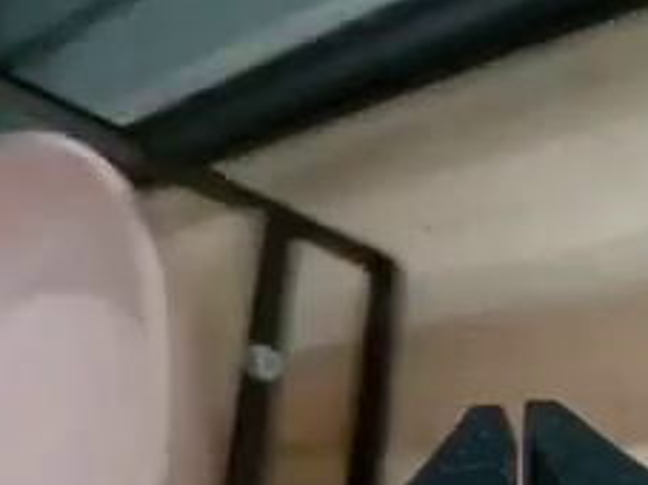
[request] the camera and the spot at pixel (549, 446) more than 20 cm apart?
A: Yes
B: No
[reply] B
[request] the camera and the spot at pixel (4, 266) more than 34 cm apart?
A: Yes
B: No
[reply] B
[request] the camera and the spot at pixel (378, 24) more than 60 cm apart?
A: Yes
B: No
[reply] B
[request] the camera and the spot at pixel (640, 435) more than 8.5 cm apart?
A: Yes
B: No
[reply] A
